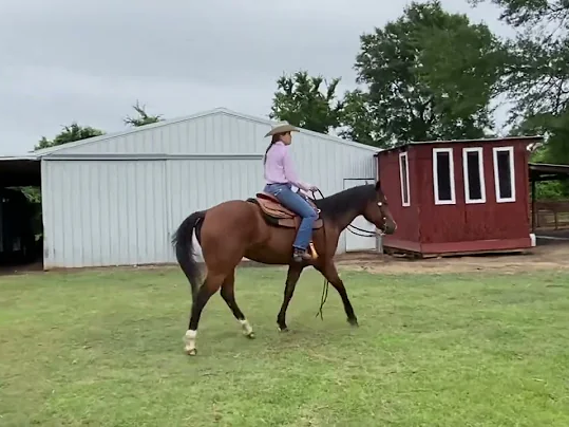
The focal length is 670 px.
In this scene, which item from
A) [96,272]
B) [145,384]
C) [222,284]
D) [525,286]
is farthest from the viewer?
[96,272]

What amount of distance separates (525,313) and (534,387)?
296 cm

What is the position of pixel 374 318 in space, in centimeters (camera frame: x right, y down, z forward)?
(96, 113, 718)

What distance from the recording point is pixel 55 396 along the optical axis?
14.8ft

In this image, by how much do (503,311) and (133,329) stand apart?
398 cm

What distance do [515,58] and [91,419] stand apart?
18.5 meters

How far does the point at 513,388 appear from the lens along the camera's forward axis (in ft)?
14.0

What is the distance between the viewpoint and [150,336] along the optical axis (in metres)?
6.59

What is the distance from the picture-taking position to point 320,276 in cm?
1185

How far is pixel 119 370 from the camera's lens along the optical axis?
521cm

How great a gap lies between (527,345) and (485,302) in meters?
2.55

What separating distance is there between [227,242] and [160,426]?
239 cm

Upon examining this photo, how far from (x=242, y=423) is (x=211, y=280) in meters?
2.24

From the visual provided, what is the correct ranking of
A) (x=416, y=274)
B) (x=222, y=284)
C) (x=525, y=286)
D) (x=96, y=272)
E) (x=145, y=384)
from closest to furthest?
(x=145, y=384) → (x=222, y=284) → (x=525, y=286) → (x=416, y=274) → (x=96, y=272)

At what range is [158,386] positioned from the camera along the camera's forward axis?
15.3 ft

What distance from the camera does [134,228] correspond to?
50.5ft

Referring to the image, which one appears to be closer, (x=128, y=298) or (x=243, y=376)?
(x=243, y=376)

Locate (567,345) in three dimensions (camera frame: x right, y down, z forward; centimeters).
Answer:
(232, 108, 546)

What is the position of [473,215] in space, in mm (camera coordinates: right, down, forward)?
(4108, 34, 14503)

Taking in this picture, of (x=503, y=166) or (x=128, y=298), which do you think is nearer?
(x=128, y=298)

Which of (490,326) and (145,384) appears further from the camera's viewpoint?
(490,326)

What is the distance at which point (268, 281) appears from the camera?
11.5 m

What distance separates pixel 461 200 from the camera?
14393mm
